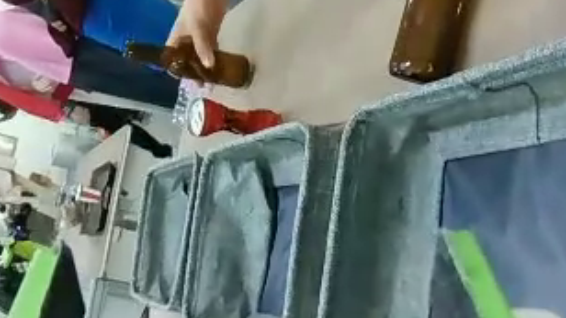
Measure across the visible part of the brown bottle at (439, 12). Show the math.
True size: about 5.6 cm
Endpoints: (406, 4), (467, 20)
Apparent size = sqrt((467 - 406)^2 + (20 - 4)^2) = 63 px
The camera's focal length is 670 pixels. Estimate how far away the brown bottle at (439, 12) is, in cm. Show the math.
Distance from the camera = focal length * true size / apparent size = 670 * 5.6 / 63 = 59.6 cm
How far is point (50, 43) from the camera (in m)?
2.79
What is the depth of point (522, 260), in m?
0.42
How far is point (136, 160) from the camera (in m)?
2.40
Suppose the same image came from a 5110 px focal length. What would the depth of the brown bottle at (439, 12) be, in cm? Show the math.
Distance from the camera = focal length * true size / apparent size = 5110 * 5.6 / 63 = 454.2 cm
